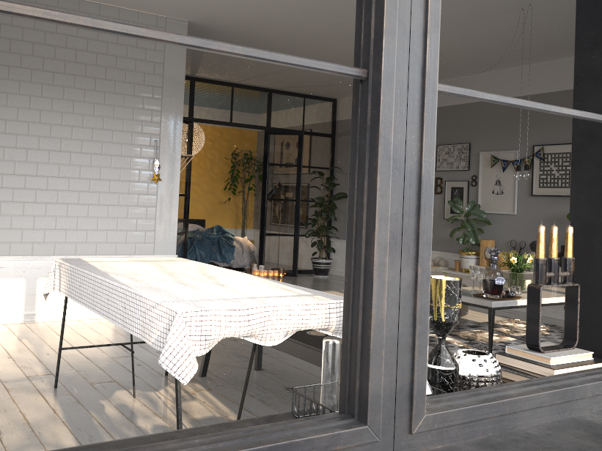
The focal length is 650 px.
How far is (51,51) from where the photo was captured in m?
5.78

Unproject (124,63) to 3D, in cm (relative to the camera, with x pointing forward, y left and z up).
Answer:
(616, 171, 157)

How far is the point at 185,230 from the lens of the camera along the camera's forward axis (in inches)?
378

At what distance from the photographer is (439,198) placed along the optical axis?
9.08 meters

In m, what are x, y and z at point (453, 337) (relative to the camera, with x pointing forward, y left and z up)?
(6.05, -1.39, -1.02)

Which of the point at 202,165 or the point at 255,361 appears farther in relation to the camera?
the point at 202,165

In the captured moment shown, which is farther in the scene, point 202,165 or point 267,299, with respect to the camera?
point 202,165

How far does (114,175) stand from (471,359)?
5.33 meters

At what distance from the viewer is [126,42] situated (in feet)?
20.2

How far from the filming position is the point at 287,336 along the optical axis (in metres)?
2.65

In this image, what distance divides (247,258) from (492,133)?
442 centimetres

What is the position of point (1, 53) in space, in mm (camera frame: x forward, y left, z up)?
(5546, 2630, 1505)

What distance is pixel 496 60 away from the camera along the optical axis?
7.71 metres

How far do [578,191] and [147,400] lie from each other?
2.85m

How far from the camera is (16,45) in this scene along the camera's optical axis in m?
5.61

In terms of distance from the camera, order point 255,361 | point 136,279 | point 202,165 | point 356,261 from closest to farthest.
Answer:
point 356,261, point 136,279, point 255,361, point 202,165

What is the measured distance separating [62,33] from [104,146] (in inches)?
43.3

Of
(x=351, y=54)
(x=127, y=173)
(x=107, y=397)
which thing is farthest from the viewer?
(x=351, y=54)

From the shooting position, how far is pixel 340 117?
36.1 ft

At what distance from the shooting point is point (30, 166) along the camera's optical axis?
5.75 metres

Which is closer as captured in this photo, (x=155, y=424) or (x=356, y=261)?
(x=356, y=261)

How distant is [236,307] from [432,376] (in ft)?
4.18

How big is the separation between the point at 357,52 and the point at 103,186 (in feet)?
17.9
